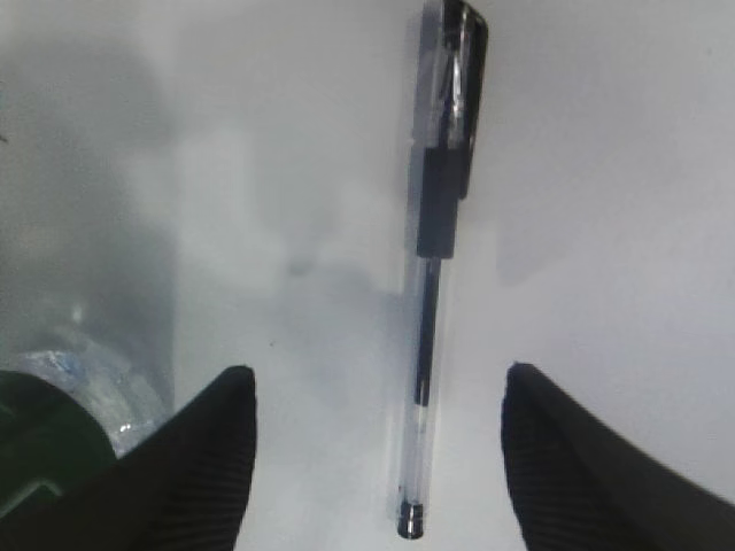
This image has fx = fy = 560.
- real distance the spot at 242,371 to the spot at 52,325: 0.09 meters
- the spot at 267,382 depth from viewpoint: 0.17 meters
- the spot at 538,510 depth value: 0.10 meters
